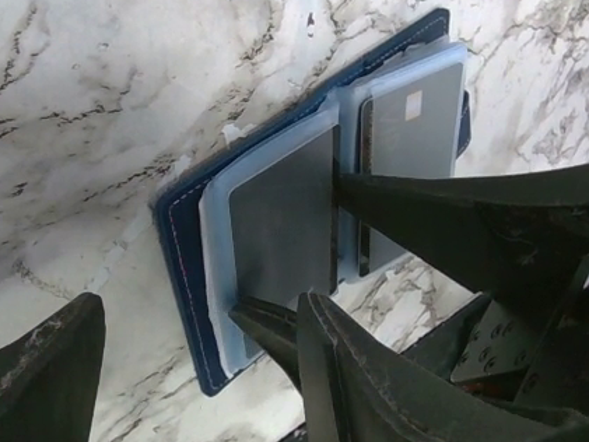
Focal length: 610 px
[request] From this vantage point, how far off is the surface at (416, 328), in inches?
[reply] 15.5
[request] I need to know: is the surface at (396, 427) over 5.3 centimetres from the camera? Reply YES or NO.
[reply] YES.
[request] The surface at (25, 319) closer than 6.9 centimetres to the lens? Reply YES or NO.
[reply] NO.
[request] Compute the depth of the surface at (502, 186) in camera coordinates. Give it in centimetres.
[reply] 20.1
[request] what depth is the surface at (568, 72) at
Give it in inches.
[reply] 16.4
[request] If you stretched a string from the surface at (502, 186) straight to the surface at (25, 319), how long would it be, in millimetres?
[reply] 151
